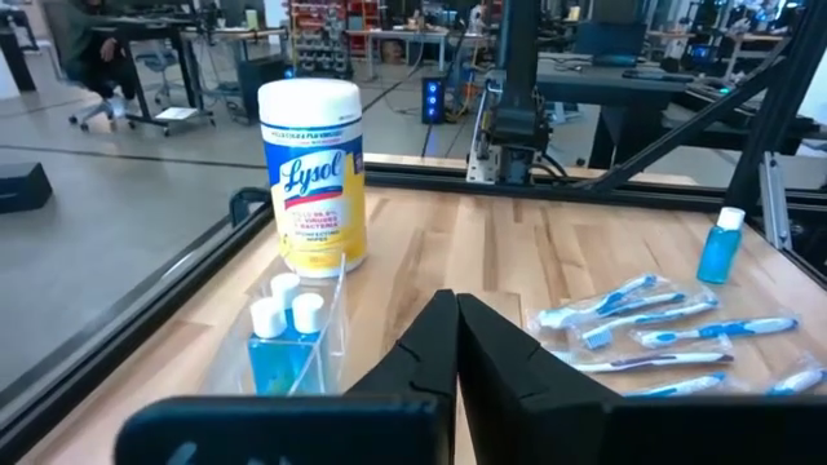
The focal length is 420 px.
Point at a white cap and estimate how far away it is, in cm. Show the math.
Position in the image: (308, 311)
Opposite edges: (307, 293), (310, 332)
Size in pixels = √((310 - 307)² + (332 - 293)²) = 39 px
Actual size ≈ 2.9 cm
Distance = focal length · actual size / size in pixels = 420 · 2.9 / 39 = 31.2 cm
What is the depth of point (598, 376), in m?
0.392
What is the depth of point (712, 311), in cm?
47.3
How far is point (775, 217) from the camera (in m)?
0.614
